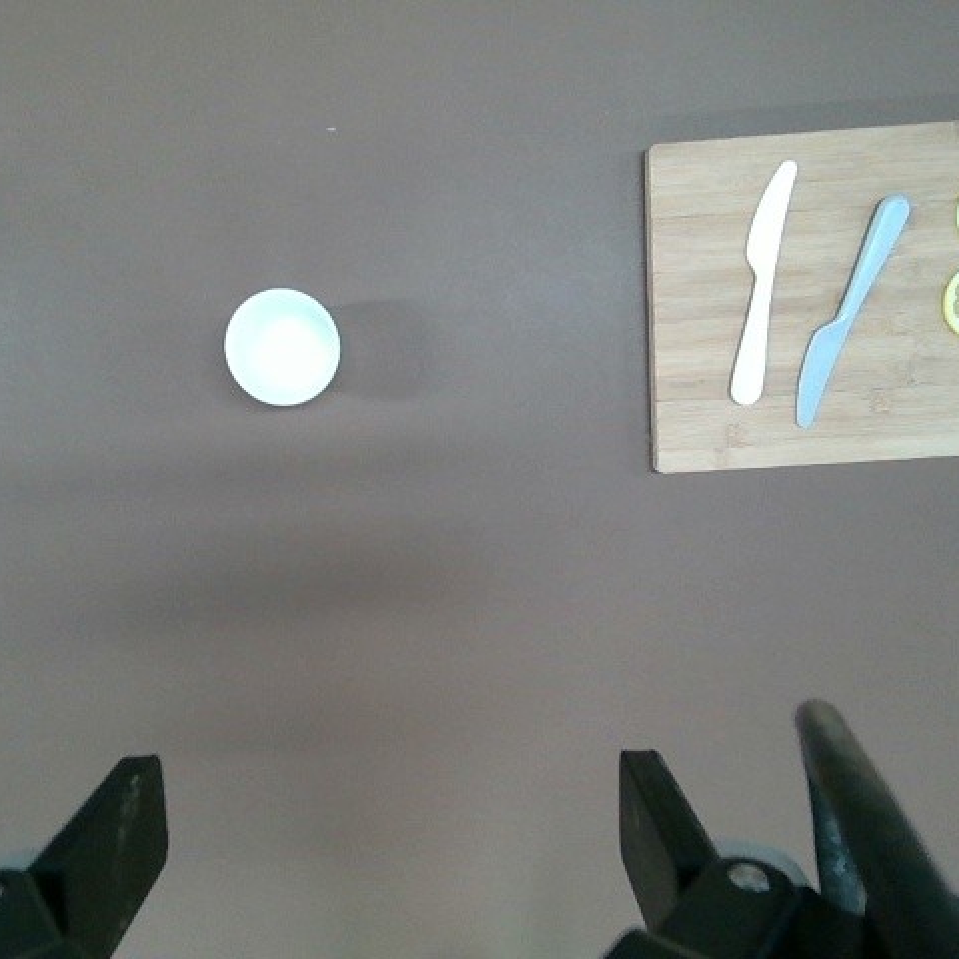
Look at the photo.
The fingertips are 45cm off the table.
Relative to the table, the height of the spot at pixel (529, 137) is 0cm.
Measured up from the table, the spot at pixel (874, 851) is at 51cm.
